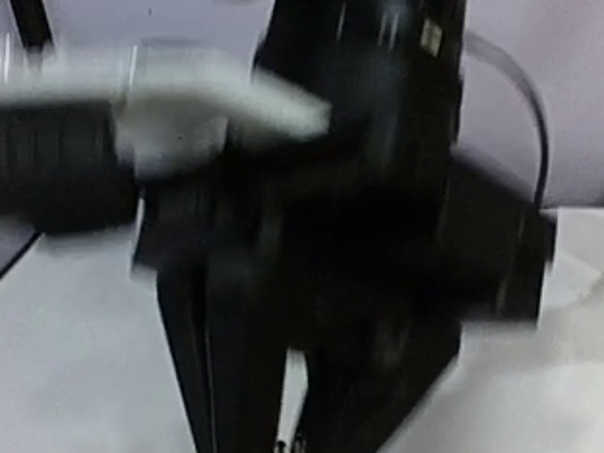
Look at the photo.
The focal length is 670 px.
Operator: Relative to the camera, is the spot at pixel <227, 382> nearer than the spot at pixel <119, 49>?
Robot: Yes.
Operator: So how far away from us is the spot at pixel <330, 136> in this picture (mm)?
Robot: 150 mm.
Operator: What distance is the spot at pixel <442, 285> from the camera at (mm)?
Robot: 145 mm.
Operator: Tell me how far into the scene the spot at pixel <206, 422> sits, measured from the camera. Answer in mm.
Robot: 150 mm.
